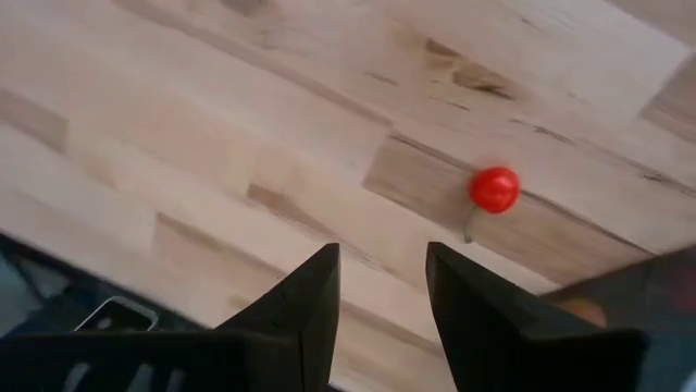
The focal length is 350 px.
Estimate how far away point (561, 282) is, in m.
0.211
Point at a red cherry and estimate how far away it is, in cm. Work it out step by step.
Location: (494, 186)
Edge pixels: (469, 190), (519, 190)
Span in pixels = 519 - 469 = 50 px
Real span: about 2.5 cm
Distance = focal length * real span / span in pixels = 350 * 2.5 / 50 = 17.5 cm
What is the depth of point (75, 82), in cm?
20.9
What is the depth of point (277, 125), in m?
0.199
